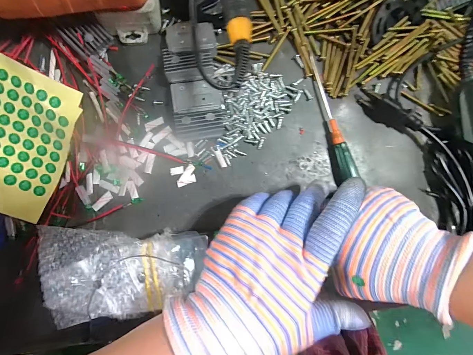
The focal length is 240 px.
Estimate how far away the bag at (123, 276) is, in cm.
21.6
